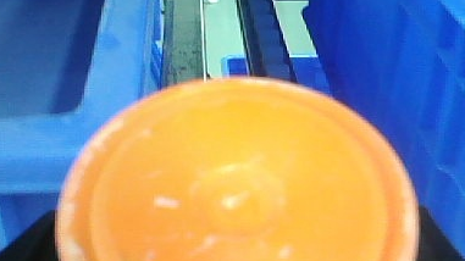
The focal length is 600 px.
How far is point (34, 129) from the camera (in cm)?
17.0
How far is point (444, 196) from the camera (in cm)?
30.1
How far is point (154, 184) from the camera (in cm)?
8.5
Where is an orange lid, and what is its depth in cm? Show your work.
Pixel: (237, 205)
Opposite edges: (56, 235), (418, 235)
Size in the image = 418 - 56 = 362 px
Real size: about 4.9 cm
Depth = focal length * real size / size in the image = 600 * 4.9 / 362 = 8.1 cm
